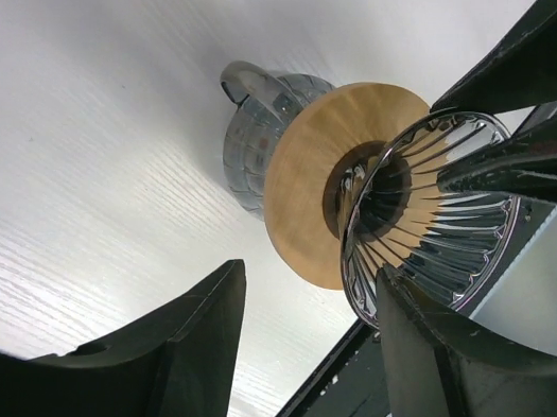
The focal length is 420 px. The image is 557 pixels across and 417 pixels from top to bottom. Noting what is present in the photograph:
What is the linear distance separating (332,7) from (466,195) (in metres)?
0.170

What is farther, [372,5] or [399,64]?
[399,64]

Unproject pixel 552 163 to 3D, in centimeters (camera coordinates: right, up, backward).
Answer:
(10.2, 1.7, -14.7)

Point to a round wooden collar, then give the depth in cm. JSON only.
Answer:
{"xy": [306, 200], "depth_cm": 21.5}

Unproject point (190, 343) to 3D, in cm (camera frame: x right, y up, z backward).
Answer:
(-1.8, -2.8, -8.7)

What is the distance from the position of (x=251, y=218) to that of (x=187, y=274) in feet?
0.212

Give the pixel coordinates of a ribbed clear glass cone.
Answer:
(438, 210)

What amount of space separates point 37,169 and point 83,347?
8.32 inches

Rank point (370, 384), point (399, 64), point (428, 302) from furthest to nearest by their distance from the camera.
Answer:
point (370, 384)
point (399, 64)
point (428, 302)

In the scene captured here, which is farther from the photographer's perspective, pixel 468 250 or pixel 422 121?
pixel 468 250

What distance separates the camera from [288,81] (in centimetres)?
28.8

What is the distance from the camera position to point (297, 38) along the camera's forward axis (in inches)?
11.61

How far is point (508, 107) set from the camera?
0.600ft

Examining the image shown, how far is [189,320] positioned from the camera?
0.092 meters

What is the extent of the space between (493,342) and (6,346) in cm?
30.4

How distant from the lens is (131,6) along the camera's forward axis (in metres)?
0.247

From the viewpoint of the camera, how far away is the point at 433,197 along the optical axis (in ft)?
0.761

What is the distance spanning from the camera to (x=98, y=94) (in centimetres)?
25.5

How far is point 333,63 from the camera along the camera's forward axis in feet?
1.025
